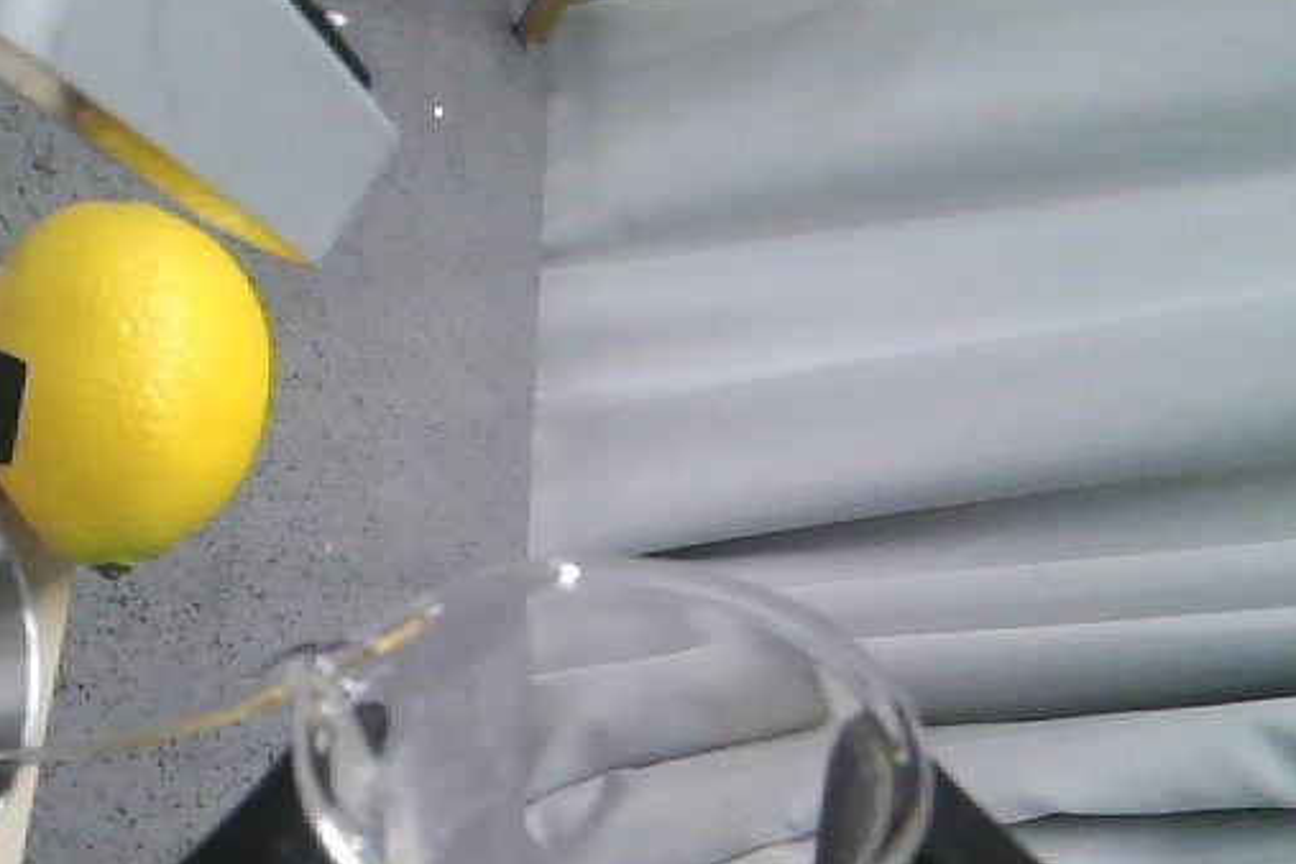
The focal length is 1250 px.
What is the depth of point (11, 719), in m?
0.209
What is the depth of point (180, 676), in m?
0.386
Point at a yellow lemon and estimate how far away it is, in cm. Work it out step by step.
Pixel: (134, 320)
Edge pixels: (106, 202), (151, 552)
Size in the image = √((151 - 106)² + (552 - 202)²) = 353 px
Actual size ≈ 8.1 cm
Depth = focal length · actual size / size in the image = 1250 · 8.1 / 353 = 28.7 cm
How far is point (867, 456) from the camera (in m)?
0.624
